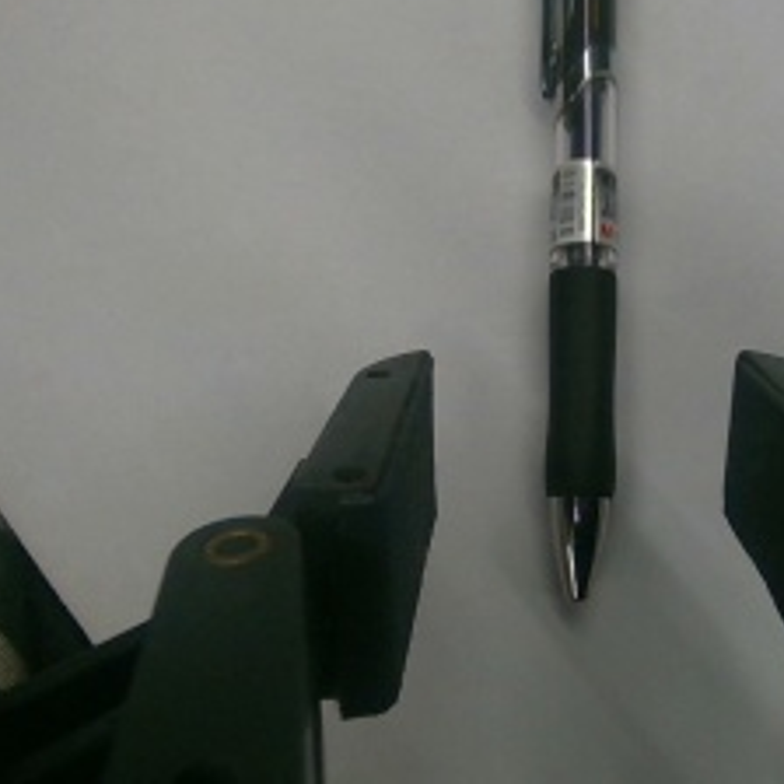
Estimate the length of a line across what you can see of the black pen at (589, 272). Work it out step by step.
Real size ≈ 1.1 cm
Edges: (551, 272), (614, 272)
Size in pixels = 614 - 551 = 63 px
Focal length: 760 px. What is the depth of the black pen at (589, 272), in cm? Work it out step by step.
Distance = focal length × real size / size in pixels = 760 × 1.1 / 63 = 13.3 cm
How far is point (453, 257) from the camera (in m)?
0.14
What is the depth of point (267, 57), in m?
0.15
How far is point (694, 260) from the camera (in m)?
0.14
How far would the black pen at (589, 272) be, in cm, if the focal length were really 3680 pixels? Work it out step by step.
Distance = focal length × real size / size in pixels = 3680 × 1.1 / 63 = 64.3 cm
